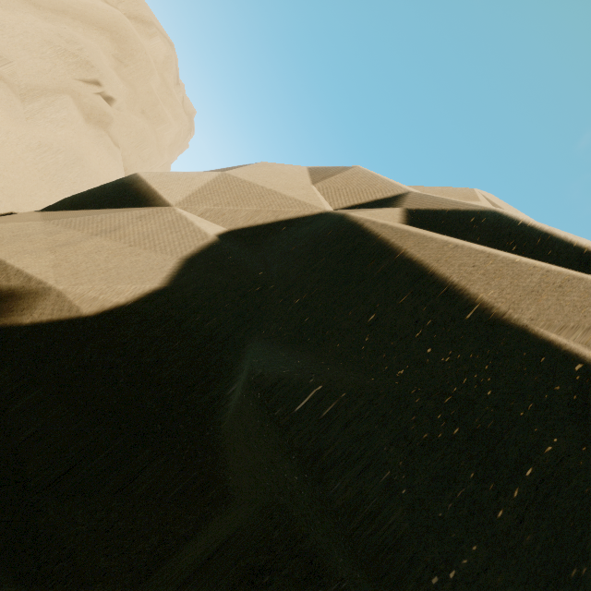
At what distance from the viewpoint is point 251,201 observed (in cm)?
263

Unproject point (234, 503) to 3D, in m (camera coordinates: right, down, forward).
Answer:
(-0.32, 1.07, 1.52)

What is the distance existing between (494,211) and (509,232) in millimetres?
240

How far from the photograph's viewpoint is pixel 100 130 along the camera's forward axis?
5801mm

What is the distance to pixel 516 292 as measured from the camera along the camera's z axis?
1.16 m

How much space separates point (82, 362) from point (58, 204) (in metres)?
2.24

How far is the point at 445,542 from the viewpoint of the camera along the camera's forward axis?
0.83 m

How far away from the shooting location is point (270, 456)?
119 cm

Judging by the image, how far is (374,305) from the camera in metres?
1.41

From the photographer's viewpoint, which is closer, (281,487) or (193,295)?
(281,487)

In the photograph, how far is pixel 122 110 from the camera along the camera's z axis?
6562 mm

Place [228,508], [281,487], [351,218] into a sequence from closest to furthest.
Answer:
[281,487] < [228,508] < [351,218]

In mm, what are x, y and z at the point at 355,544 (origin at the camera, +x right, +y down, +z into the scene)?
(182, 748, 889)

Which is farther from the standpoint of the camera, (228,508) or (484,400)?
(228,508)

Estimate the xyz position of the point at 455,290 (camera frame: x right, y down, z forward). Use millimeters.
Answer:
(678, -22, 1251)

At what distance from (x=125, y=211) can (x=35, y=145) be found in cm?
421

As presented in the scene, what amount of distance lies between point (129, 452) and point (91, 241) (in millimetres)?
1561

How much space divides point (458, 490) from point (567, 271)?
98 centimetres

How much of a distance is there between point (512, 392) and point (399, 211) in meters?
1.51

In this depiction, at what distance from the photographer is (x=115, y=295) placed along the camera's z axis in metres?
1.82

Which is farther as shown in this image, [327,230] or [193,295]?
[327,230]

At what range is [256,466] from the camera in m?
1.32

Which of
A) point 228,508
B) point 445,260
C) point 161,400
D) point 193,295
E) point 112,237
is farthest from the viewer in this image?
point 112,237
